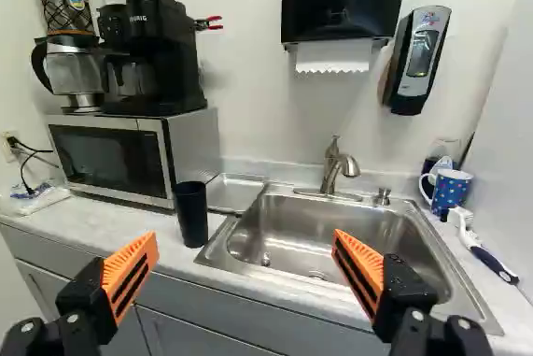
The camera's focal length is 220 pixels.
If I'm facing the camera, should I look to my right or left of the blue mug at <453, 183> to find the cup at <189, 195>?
right

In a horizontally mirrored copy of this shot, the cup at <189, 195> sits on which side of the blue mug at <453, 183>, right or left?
right

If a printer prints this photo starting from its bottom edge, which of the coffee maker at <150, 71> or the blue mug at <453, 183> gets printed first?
the blue mug

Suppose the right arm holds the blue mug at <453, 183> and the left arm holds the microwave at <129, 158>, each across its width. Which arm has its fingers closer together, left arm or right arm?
right arm

